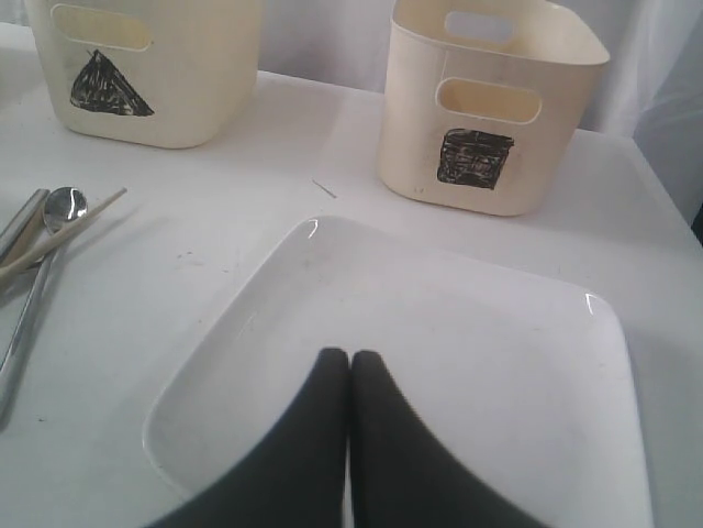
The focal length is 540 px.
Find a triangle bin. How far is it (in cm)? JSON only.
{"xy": [155, 66], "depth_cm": 47.5}
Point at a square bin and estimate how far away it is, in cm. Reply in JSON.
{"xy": [483, 110], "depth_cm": 45.4}
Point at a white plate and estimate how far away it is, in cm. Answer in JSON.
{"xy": [461, 331], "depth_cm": 37.0}
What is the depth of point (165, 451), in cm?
27.8
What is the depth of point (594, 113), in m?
0.758
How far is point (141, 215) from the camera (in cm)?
44.7
